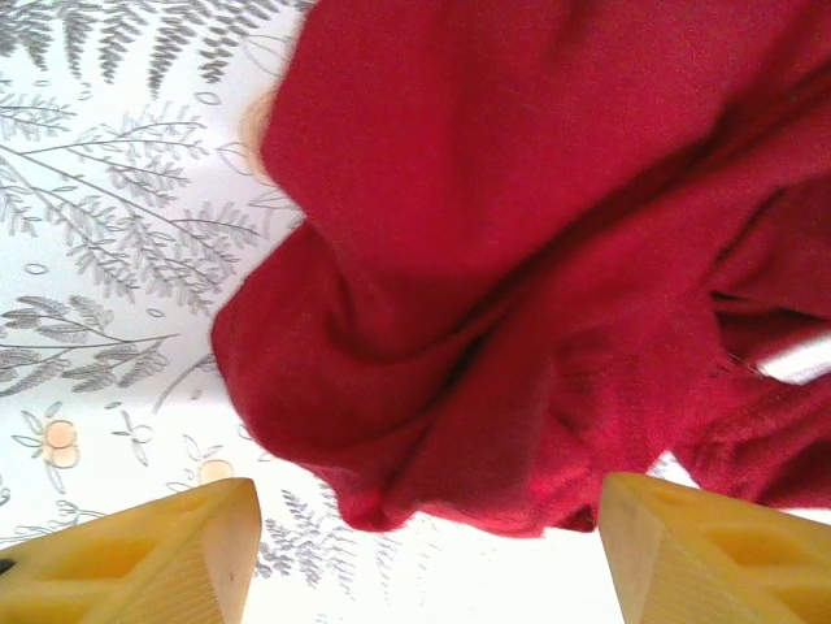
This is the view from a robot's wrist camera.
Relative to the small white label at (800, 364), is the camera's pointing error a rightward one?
No.

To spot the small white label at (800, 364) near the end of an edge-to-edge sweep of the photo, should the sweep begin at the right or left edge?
Left.

